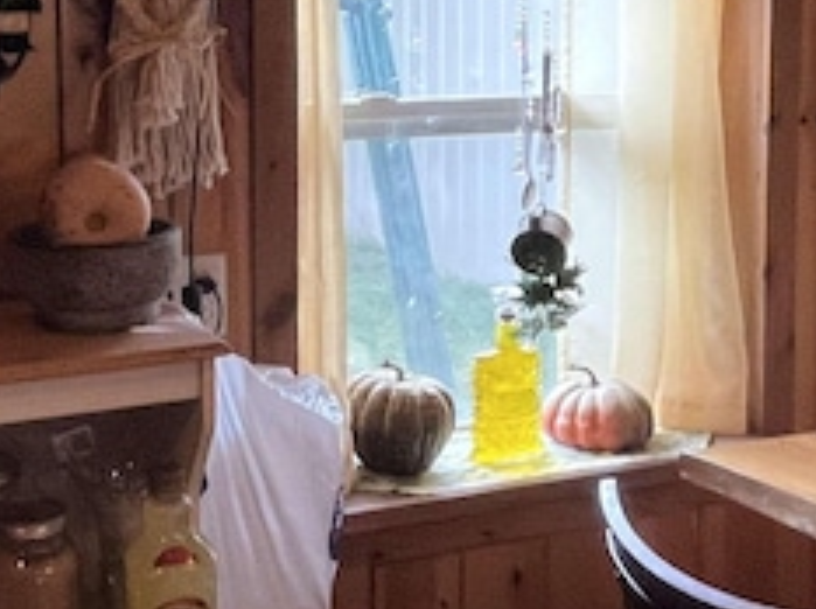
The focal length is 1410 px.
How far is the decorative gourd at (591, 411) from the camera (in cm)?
212.9
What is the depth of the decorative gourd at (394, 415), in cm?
198.3
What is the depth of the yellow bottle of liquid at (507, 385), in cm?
213.3
